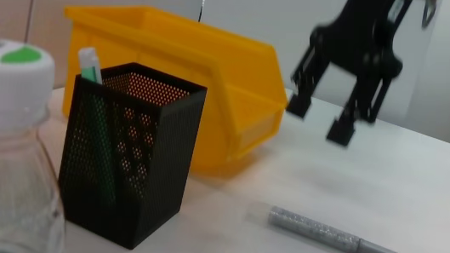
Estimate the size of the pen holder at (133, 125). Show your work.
Real size ≈ 13.6 cm
Edges: (106, 238), (145, 66)
Size in the image = √((145 − 106)² + (238 − 66)²) = 176 px
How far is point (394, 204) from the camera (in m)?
0.556
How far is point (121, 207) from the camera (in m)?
0.372
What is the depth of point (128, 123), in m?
0.363
